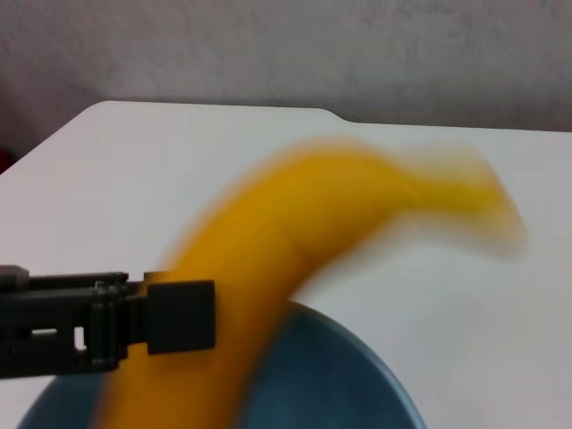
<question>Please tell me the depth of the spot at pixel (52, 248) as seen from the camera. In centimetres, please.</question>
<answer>55.9 cm from the camera.</answer>
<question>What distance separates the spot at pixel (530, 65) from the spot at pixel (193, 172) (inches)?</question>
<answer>Around 13.8 in, point to point.</answer>
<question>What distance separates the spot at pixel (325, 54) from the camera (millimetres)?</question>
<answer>Maybe 581 mm.</answer>
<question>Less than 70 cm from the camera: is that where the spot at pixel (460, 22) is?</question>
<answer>Yes</answer>
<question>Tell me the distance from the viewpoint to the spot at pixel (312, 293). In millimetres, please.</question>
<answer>Somewhere near 408 mm.</answer>
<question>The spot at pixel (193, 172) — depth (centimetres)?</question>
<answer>About 60.0 cm.</answer>
